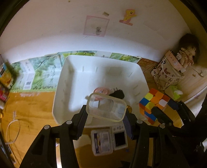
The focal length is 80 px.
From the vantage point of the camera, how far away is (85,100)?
0.927 feet

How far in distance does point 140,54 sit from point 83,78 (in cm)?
28.7

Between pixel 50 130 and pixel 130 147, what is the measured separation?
288mm

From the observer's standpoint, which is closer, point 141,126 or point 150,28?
point 141,126

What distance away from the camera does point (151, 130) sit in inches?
2.50

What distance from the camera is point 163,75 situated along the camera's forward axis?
35.9 cm

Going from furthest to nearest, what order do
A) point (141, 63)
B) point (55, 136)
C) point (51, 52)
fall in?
point (141, 63)
point (51, 52)
point (55, 136)

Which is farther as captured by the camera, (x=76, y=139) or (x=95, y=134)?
(x=95, y=134)

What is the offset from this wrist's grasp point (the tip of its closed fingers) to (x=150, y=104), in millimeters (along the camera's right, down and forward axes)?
(101, 4, 15)

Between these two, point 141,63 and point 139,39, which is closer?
point 139,39

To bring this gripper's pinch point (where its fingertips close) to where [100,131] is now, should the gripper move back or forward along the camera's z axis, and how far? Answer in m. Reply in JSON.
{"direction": "forward", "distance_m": 0.080}

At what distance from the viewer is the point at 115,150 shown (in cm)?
20.8

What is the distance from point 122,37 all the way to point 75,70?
9.30 inches

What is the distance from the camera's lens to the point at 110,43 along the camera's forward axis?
26.3cm

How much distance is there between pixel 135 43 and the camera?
27.2cm

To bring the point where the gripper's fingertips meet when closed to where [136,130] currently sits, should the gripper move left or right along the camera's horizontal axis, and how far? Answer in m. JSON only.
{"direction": "right", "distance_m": 0.035}

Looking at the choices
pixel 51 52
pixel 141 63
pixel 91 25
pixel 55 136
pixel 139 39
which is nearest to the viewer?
pixel 55 136

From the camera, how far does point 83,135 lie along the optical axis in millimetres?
201

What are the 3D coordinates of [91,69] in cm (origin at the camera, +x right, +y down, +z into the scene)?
(-5.0, -7.5, 33.7)

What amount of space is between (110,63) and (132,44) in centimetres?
12.5

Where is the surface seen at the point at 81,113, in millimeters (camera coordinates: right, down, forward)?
(-28, 34, 96)

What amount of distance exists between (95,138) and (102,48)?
12.06 inches

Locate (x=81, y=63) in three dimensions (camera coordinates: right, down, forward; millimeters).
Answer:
(-88, -92, 305)

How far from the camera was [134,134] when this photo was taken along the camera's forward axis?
0.214 ft

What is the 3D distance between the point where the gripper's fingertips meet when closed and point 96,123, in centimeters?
14.9

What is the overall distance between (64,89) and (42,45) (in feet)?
0.61

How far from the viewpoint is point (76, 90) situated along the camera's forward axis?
0.29 m
